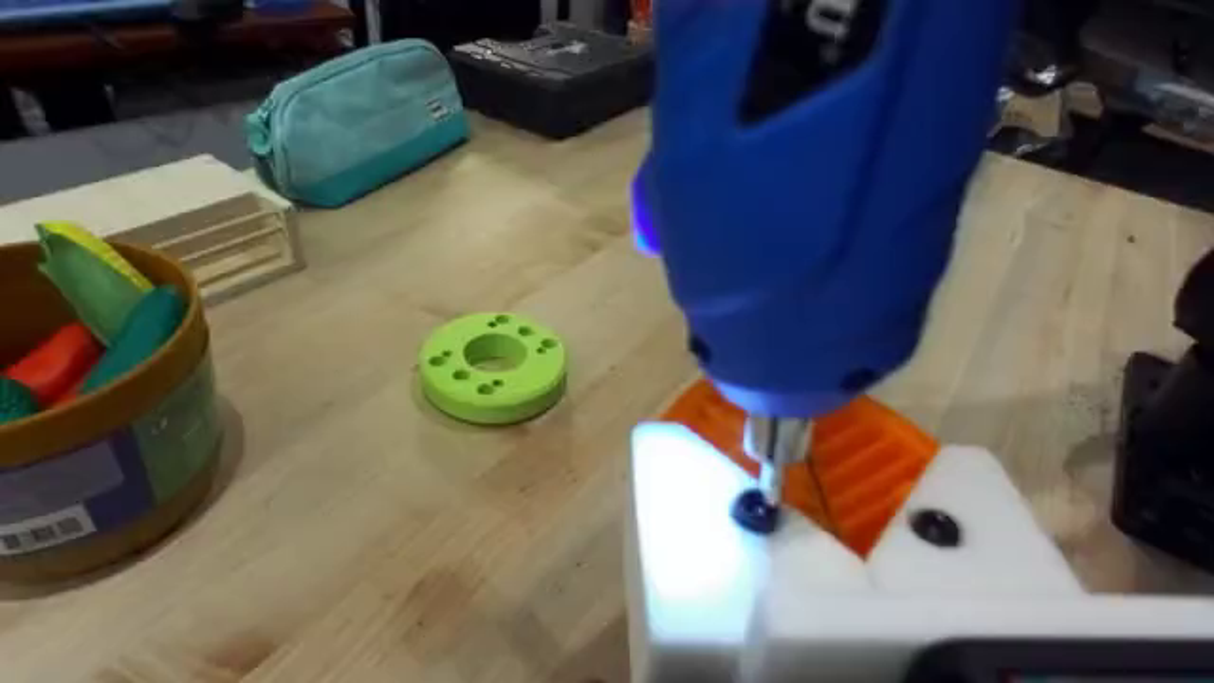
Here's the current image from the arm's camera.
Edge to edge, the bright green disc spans 3.4 inches.
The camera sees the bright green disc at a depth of 17.1 inches.
